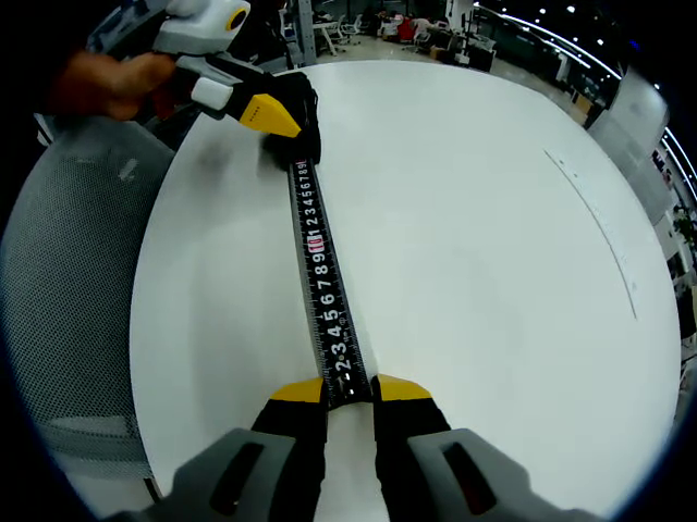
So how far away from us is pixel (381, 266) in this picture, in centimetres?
Approximately 15.9 cm
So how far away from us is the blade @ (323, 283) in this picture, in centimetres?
Approximately 13.9 cm
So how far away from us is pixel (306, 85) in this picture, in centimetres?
Approximately 15.1 cm
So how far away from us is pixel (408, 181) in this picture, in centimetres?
Approximately 19.5 cm
